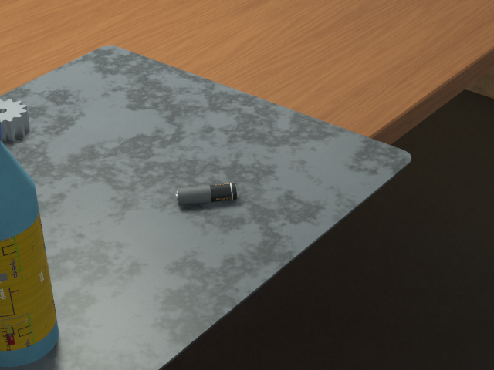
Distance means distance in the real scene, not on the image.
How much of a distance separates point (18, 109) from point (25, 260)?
0.328 m

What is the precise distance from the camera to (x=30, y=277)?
63.9 cm

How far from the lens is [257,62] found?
1057mm

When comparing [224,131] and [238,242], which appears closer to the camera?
[238,242]

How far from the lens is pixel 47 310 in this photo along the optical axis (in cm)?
66.6

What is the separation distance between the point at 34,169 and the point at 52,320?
0.237 meters

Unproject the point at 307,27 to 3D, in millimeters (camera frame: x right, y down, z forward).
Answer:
(70, -183, 1130)

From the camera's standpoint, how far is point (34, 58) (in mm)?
1072

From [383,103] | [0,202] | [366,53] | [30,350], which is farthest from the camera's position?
[366,53]

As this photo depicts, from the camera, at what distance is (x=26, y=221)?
61.9cm

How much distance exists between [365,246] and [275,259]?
1039 millimetres

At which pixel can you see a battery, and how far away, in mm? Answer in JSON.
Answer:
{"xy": [206, 193], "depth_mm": 822}

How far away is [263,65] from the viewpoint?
104.9cm

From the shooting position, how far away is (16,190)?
609 millimetres

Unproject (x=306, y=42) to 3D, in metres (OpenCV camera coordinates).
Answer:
(0.066, -0.160, 1.096)

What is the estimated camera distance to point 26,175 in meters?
0.624

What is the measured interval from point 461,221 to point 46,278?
4.271 ft

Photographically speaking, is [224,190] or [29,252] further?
[224,190]
